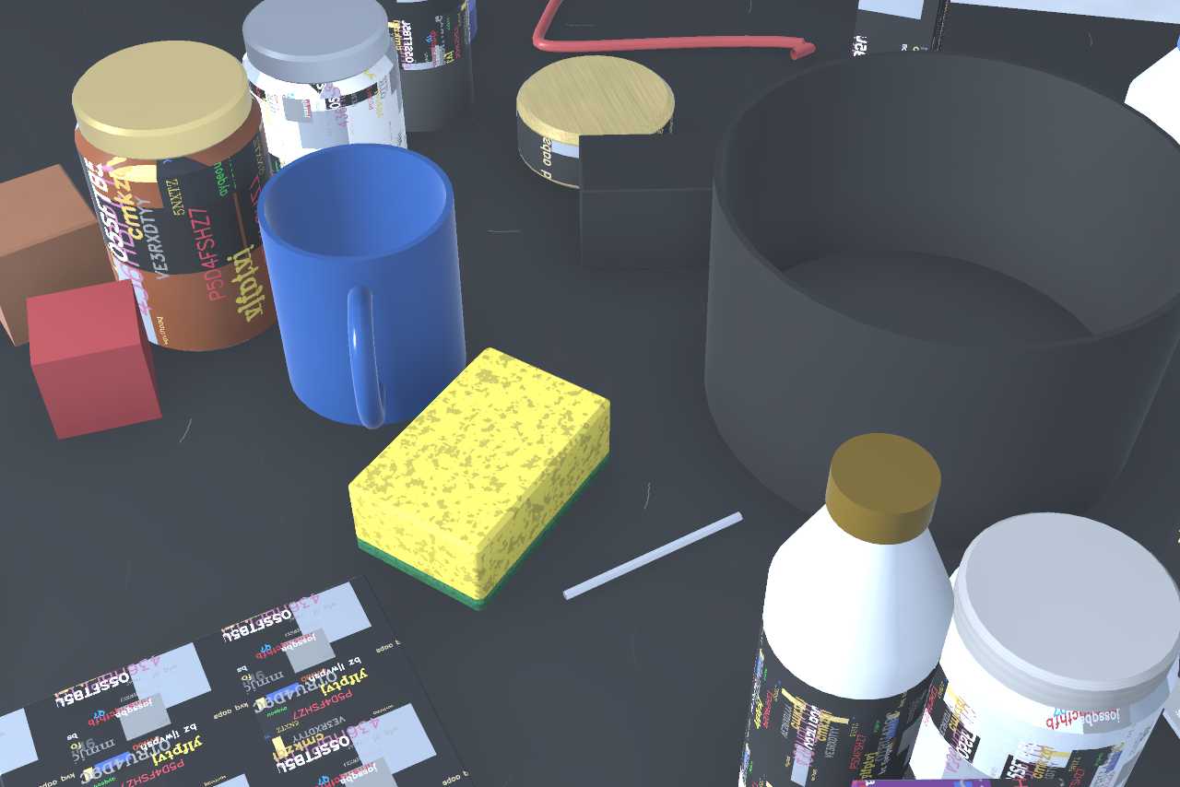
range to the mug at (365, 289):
588 mm
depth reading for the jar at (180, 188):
610 mm
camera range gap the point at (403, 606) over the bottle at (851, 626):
165 mm
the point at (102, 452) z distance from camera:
635 mm
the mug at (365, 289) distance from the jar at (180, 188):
95 mm
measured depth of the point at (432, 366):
639 mm
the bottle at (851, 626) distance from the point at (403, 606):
223 mm
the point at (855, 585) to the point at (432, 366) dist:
281 mm
